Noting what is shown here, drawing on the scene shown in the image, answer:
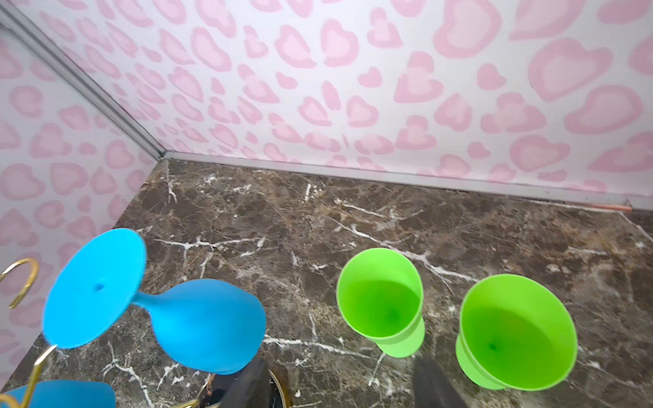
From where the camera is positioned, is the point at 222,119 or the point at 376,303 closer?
the point at 376,303

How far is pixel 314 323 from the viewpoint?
453mm

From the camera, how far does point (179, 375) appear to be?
0.484 metres

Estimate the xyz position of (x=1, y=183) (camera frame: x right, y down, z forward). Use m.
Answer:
(-0.645, -0.039, 0.609)

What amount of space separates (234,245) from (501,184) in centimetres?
49.5

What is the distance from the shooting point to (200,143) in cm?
75.4

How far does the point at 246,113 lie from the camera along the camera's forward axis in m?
0.590

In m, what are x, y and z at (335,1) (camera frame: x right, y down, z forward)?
(0.012, -0.228, 0.353)

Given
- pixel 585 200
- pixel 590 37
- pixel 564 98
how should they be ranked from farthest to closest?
pixel 585 200 > pixel 564 98 > pixel 590 37

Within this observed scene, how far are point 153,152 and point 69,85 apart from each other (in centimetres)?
21.5

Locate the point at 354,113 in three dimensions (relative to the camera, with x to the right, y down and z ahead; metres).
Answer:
(0.048, -0.140, 0.485)

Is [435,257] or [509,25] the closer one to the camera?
[509,25]

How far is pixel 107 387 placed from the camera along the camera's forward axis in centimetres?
34.6

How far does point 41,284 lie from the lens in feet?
2.238

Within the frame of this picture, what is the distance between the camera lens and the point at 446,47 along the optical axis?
0.345 m

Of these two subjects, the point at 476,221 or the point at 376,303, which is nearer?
the point at 376,303

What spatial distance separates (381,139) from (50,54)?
0.695m

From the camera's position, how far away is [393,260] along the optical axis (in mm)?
302

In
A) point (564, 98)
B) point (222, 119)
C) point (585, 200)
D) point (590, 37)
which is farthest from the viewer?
point (222, 119)

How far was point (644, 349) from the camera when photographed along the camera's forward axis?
1.031ft

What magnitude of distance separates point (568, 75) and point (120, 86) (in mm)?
817

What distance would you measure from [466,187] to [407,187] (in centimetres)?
9.8

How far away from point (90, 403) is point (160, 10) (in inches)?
19.56
